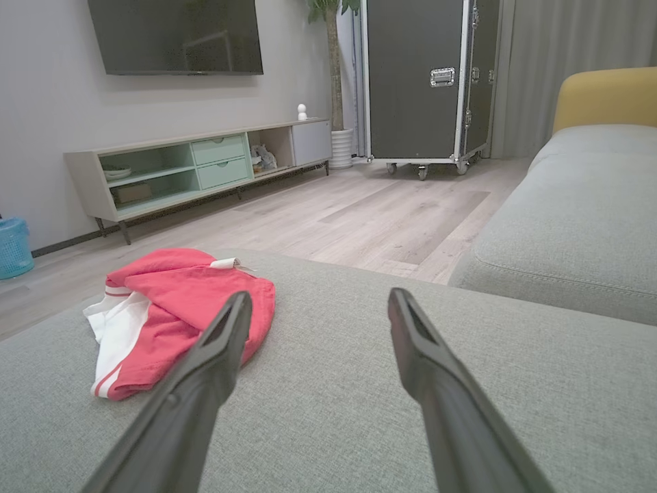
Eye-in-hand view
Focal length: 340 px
Tell me the distance from the viewpoint to the spot at 265,423. (Unit: cm) No need to be exact.
Answer:
23 cm.
For this image, determine the depth of the spot at 465,125. (Unit: cm) No need to be exact.
Answer:
It's roughly 247 cm from the lens.
depth from camera for the spot at 25,470
(Unit: cm) No need to be exact.
Answer:
22 cm, roughly.
